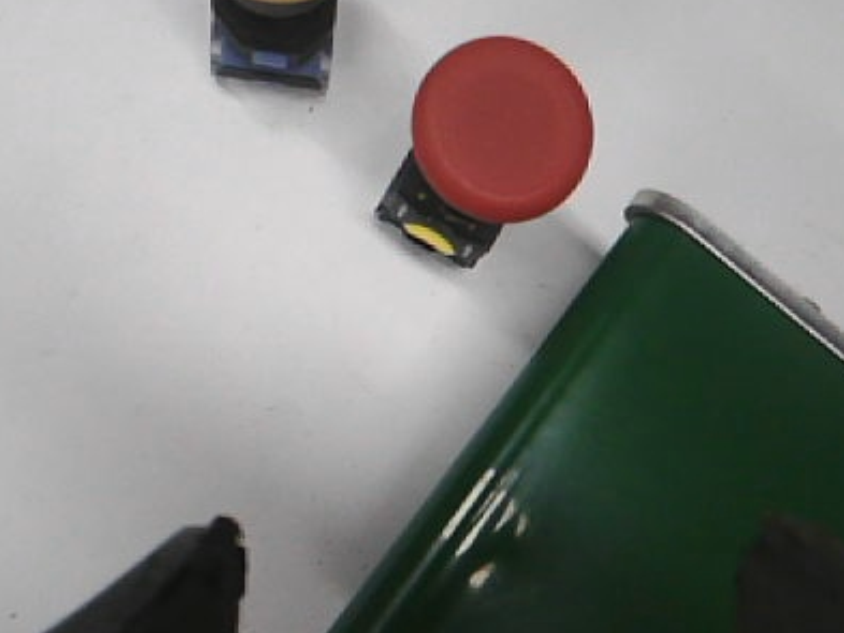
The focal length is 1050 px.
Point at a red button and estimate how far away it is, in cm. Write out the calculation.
Location: (503, 114)
Endpoints: (502, 37), (502, 222)
Size in pixels = 222 - 37 = 185 px
True size ≈ 3.8 cm
Distance = focal length * true size / size in pixels = 1050 * 3.8 / 185 = 21.6 cm
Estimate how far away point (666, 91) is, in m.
0.30
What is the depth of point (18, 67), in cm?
26.8
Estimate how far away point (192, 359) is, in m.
0.27
